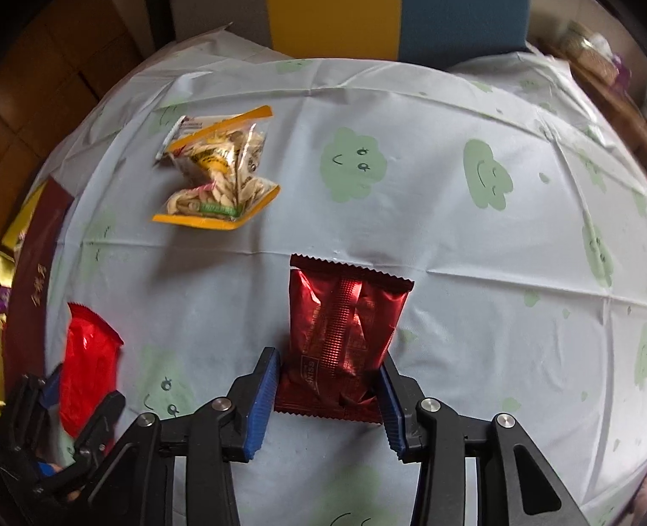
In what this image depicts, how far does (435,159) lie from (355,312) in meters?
0.129

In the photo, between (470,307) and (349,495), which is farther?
(470,307)

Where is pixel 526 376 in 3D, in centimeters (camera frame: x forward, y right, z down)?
(10.2, 11.3, 5.9)

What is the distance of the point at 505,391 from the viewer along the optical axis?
10.1 cm

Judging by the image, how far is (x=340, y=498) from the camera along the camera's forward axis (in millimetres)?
87

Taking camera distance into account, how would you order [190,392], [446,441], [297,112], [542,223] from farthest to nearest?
1. [297,112]
2. [542,223]
3. [190,392]
4. [446,441]

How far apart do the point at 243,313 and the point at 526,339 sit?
15.9 cm

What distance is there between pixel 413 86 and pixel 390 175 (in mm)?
132

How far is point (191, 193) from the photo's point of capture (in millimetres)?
134

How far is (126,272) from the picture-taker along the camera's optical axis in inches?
5.83

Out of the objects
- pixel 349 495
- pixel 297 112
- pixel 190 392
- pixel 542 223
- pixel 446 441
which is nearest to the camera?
pixel 446 441

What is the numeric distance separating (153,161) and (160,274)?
0.402 ft

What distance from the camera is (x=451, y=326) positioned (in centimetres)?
11.9

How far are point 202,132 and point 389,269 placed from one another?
16.0 cm

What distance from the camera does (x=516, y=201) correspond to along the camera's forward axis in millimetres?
146

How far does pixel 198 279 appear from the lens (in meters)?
0.141

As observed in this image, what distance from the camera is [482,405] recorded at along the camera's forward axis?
10.0 centimetres

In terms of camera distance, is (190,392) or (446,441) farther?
(190,392)

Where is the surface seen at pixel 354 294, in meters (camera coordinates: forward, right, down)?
(0.105, 0.013, 0.013)

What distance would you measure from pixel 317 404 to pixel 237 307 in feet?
0.213

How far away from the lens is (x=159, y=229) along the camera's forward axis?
0.159 metres

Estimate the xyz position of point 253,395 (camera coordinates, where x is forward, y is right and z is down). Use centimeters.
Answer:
(8.0, -2.5, 4.6)

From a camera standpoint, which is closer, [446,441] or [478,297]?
[446,441]
